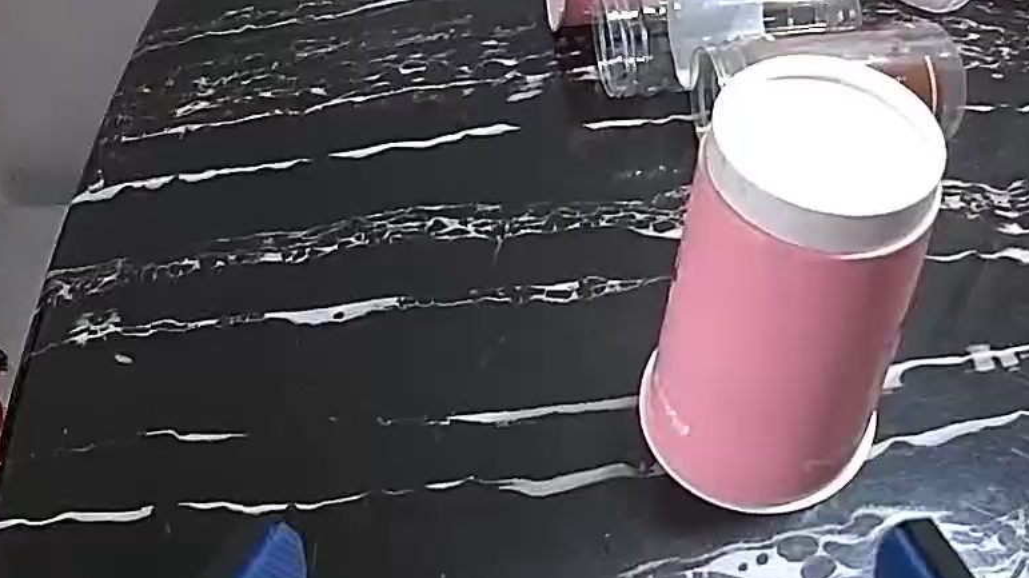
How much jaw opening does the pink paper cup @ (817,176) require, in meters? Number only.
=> 0.064
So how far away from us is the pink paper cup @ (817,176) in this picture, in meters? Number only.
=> 0.186
